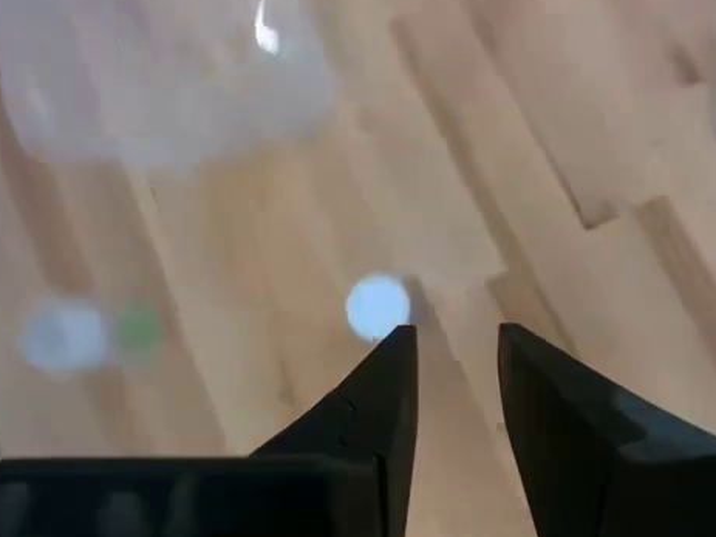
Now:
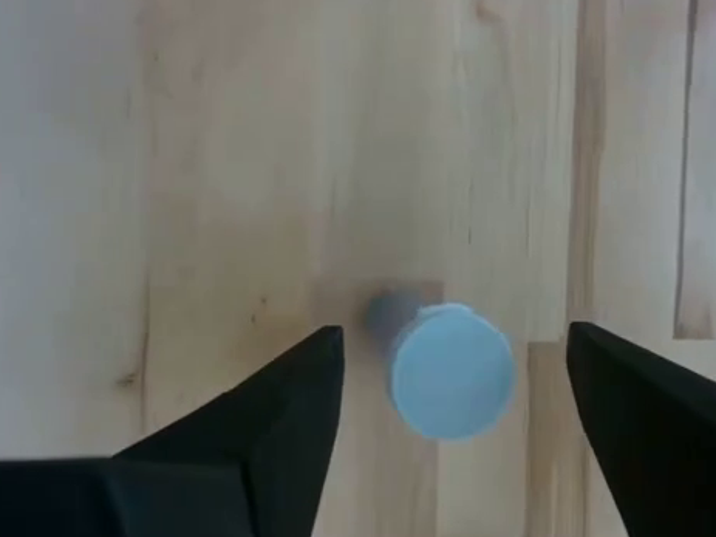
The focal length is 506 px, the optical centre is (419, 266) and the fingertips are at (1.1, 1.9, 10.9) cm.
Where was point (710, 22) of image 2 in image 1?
[507, 29]
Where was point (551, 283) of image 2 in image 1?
[481, 238]
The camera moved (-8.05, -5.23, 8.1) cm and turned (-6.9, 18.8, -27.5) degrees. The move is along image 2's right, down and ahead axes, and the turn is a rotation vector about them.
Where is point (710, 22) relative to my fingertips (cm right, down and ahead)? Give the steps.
In image 1: (507, 29)
Lens distortion: small
Corrected for the turn = (507, 29) rotated by (6.9, -18.8, 27.5) degrees = (463, -6)
Parallax in x = 463 - 710 = -247 px
Pixels from centre = 463 - 419 = 44 px
Depth = (focal length × move right - pixels from centre × move ahead) / parallax = (506 × (-8.05) - 44 × 8.1) / (-247) = (-4073.3 - 356.4) / (-247) = -4429.7 / (-247) = 17.9 cm
Right of the camera ≈ 10.5 cm
Down from the camera ≈ -8.8 cm
From the fingertips = (right, down, depth) - fingertips = (10.5, -8.8, 17.9) - (1.1, 1.9, 10.9) = (9.4, -10.7, 7.0) cm
Between the fingers? no
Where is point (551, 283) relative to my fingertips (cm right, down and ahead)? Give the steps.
In image 1: (481, 238)
Lens distortion: small
Corrected for the turn = (481, 238) rotated by (6.9, -18.8, 27.5) degrees = (340, 170)
Parallax in x = 340 - 551 = -211 px
Pixels from centre = 340 - 419 = -79 px
Depth = (focal length × move right - pixels from centre × move ahead) / parallax = (506 × (-8.05) - (-79) × 8.1) / (-211) = (-4073.3 - (-639.9)) / (-211) = -3433.4 / (-211) = 16.3 cm
Right of the camera = (x - centre x) × depth / focal length = (551 - 419) × 16.3 / 506 = 4.3 cm
Down from the camera = (y - centre y) × depth / focal length = (283 - 266) × 16.3 / 506 = 0.5 cm
From the fingertips = (right, down, depth) - fingertips = (4.3, 0.5, 16.3) - (1.1, 1.9, 10.9) = (3.2, -1.4, 5.4) cm
Between the fingers? no
